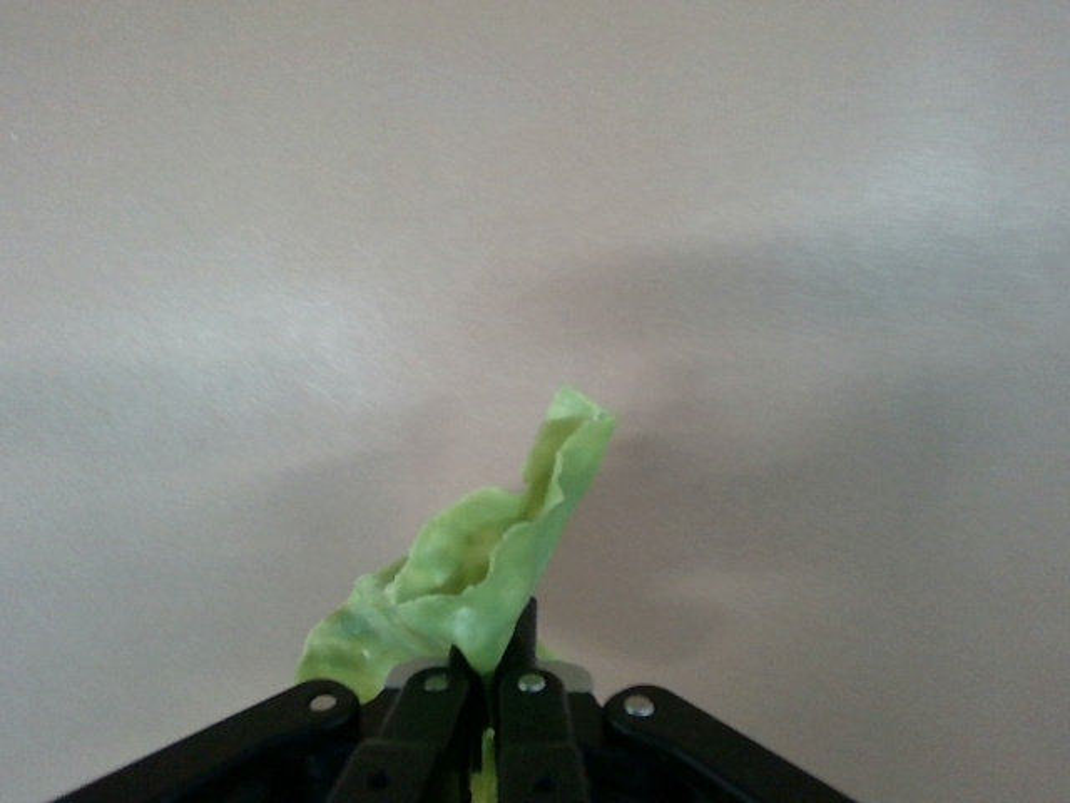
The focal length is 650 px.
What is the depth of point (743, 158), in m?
0.21
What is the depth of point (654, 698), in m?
0.11
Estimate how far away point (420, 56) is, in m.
0.21
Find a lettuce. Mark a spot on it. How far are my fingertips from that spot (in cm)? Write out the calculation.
Where the fingertips would meet: pixel (499, 653), depth ≈ 16.4 cm
Lettuce: pixel (462, 586), depth ≈ 13.9 cm
Ahead = object depth - fingertip depth = 13.9 - 16.4 = -2.5 cm
Right of the fingertips ≈ -0.6 cm
Down from the fingertips ≈ -2.4 cm
Straight-line distance = sqrt(ahead^2 + right^2 + down^2) = sqrt((-2.5)^2 + (-0.6)^2 + (-2.4)^2) = 3.5 cm
